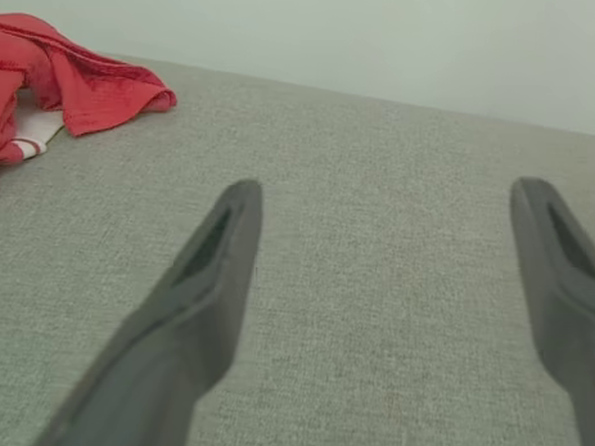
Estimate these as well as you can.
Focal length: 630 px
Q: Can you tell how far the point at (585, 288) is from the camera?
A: Estimated at 0.078 m.
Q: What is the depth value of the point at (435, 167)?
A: The depth is 0.379 m.
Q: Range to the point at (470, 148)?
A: Maybe 0.410 m.
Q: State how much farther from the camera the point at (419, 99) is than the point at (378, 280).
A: Estimated 0.372 m.
